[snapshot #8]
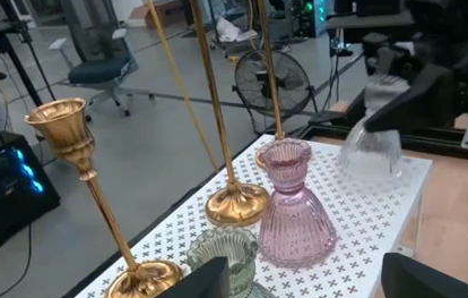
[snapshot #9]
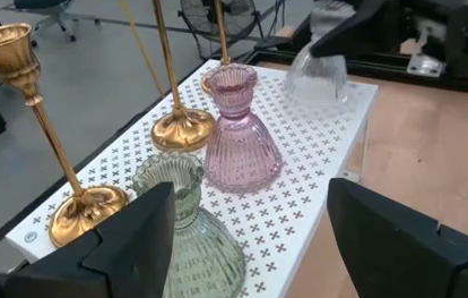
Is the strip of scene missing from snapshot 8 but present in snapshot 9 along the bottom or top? bottom
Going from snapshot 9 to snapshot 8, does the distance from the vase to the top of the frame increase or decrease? increase
